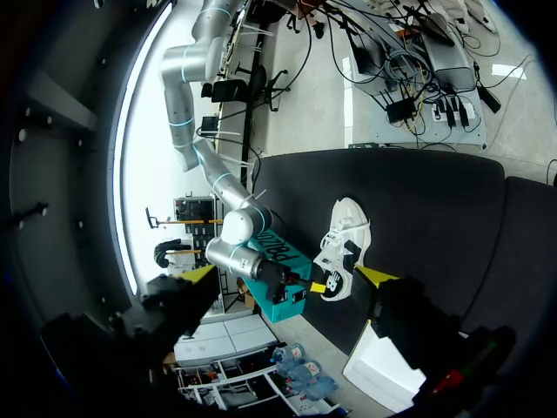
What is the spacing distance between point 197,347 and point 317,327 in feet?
9.25

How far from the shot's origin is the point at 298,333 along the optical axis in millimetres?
2143

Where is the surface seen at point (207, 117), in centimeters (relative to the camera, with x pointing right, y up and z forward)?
(-127.9, 148.0, 269.4)

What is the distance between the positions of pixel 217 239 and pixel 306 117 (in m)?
1.79

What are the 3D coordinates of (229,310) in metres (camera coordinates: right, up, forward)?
(-1.077, -2.137, 3.157)

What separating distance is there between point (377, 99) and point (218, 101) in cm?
206.3

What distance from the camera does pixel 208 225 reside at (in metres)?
2.90

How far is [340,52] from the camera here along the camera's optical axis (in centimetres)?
129.3

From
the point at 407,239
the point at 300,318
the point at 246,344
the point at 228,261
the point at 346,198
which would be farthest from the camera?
the point at 246,344

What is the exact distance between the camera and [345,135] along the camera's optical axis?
56.69 inches

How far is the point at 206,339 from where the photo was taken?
2338mm

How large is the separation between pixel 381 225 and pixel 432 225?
0.14m

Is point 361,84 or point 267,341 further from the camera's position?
point 267,341

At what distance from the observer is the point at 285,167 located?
825 millimetres

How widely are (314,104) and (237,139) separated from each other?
6.360 feet

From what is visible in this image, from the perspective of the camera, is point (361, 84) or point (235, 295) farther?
point (235, 295)

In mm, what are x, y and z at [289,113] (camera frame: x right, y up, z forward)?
(89, 1187, 2186)

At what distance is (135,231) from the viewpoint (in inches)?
100.17

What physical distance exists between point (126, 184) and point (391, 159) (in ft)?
11.84

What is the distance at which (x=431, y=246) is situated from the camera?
29.5cm

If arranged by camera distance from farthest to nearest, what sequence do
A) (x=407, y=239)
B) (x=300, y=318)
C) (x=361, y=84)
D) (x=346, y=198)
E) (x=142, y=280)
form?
(x=142, y=280), (x=300, y=318), (x=361, y=84), (x=346, y=198), (x=407, y=239)

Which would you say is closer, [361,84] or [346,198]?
[346,198]

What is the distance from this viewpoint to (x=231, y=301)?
343.1 centimetres
